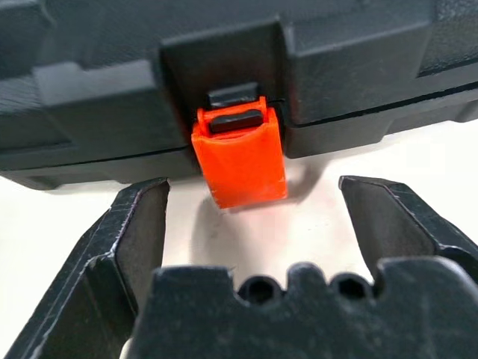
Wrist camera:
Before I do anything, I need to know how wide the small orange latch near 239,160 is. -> 2.7cm
